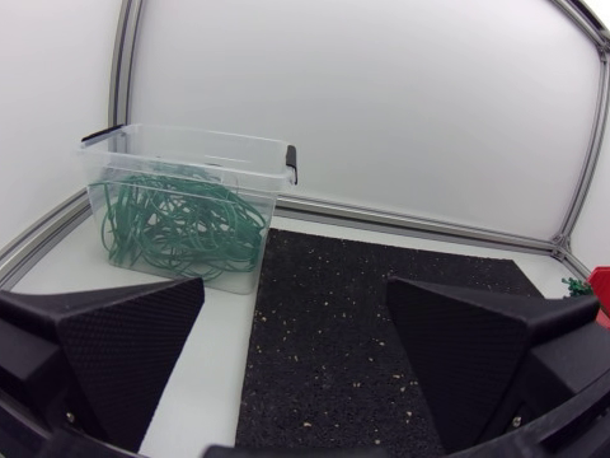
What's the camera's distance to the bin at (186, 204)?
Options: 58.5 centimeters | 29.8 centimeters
29.8 centimeters
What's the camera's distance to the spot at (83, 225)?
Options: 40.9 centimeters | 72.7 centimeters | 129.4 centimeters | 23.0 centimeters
40.9 centimeters
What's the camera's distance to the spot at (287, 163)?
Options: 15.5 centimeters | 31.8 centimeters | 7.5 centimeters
31.8 centimeters
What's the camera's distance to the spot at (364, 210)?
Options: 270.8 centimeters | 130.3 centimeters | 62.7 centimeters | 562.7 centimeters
62.7 centimeters
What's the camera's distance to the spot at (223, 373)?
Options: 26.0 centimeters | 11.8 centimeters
26.0 centimeters
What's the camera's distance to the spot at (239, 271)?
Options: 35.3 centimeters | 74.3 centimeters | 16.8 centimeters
35.3 centimeters
